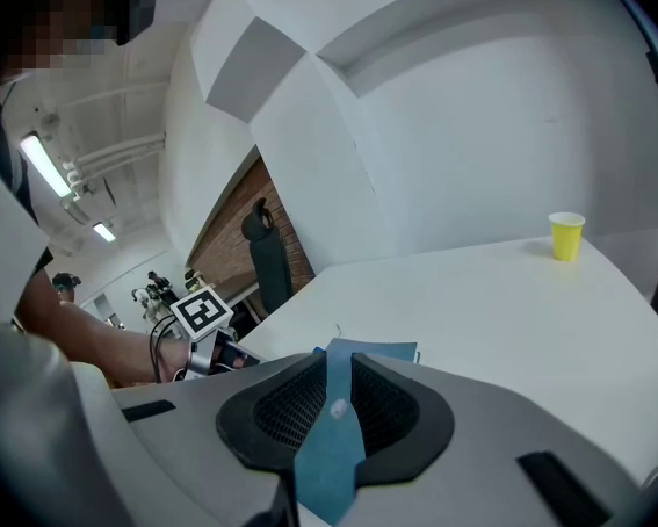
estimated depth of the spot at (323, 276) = 55.0 centimeters
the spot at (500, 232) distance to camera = 39.2 centimeters
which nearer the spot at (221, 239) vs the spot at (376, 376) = The spot at (376, 376)
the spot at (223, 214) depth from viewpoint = 117.0 centimeters
